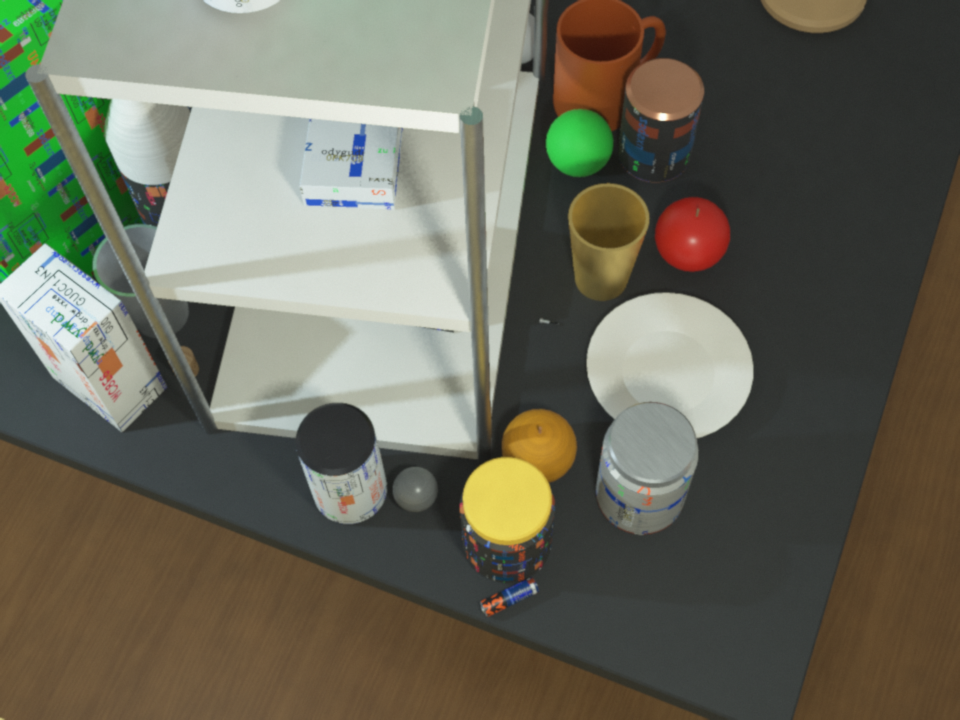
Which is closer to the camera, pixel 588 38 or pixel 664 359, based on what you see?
pixel 664 359

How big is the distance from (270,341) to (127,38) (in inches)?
19.34

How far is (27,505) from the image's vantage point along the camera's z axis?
213.4 centimetres

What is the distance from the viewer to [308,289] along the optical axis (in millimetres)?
981

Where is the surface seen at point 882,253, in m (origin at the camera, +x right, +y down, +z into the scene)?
(0.395, -0.104, 1.290)

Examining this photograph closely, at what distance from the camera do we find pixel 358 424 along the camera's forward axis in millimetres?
1082

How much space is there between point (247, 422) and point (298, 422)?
4.7cm

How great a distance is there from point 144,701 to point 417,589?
1.01 meters

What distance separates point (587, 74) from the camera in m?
1.28

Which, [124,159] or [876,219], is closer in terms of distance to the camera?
[124,159]

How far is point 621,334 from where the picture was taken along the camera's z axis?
4.076ft

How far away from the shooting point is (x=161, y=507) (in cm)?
212.8

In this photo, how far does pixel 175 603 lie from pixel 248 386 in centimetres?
94.7

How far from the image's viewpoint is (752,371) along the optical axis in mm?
1214

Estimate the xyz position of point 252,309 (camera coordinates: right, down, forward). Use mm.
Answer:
(-217, -48, 1254)

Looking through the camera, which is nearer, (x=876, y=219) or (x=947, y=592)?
(x=876, y=219)

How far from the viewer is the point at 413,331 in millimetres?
1240
